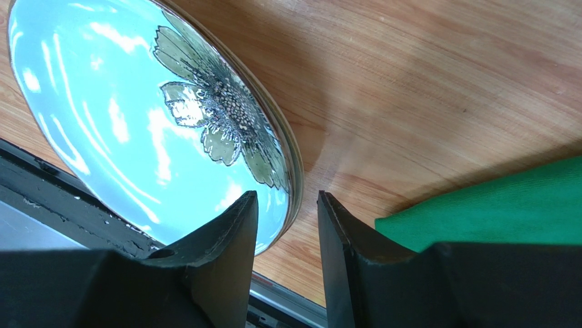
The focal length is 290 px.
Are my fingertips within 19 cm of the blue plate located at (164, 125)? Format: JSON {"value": true}
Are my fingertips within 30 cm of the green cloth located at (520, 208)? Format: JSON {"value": true}
